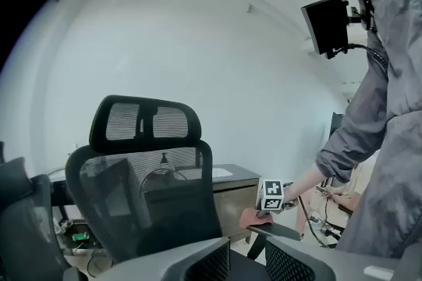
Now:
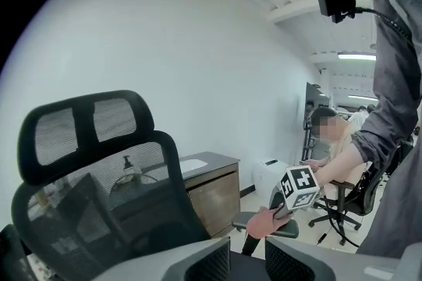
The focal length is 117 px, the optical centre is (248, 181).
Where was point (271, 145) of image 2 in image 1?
[292, 168]
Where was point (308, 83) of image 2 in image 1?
[334, 113]
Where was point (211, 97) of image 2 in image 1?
[244, 117]
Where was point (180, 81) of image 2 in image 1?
[220, 99]
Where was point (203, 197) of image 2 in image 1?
[224, 201]
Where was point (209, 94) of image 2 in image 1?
[243, 114]
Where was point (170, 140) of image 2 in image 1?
[209, 149]
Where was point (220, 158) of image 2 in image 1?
[244, 172]
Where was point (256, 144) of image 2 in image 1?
[278, 165]
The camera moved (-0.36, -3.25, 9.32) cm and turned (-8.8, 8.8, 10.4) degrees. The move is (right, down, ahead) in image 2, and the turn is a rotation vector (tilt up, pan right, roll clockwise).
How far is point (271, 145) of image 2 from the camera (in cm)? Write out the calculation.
Match in image 1: (292, 168)
Lens distortion: small
Corrected for the turn = (292, 168) rotated by (8.8, -8.8, -10.4) degrees = (269, 144)
Parallax in x = 269 - 271 = -2 px, too small to triangulate
Estimated depth ≈ 183.7 cm
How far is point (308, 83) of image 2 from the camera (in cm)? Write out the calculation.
Match in image 1: (334, 113)
Lens distortion: too large to triangulate
Estimated depth ≈ 147.5 cm
